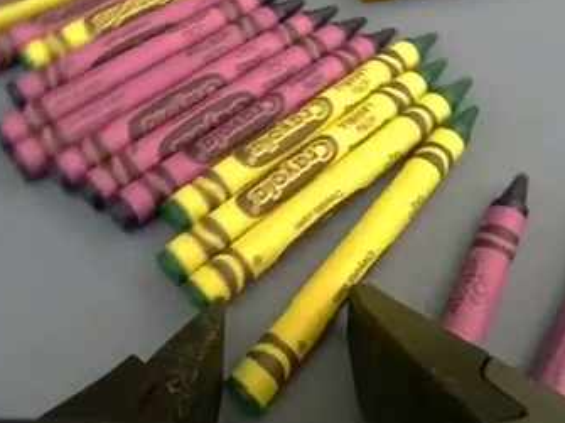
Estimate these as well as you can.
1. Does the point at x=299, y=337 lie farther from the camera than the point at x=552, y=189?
no
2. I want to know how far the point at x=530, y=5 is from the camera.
Depth: 6.7 inches.
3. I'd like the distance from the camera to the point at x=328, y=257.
Close to 4.7 inches.
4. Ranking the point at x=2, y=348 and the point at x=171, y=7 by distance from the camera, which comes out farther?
It would be the point at x=171, y=7.
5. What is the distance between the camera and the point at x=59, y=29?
Looks like 5.4 inches.
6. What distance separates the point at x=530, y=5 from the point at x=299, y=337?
About 5.1 inches.
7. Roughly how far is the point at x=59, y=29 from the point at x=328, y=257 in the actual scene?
About 3.6 inches apart.
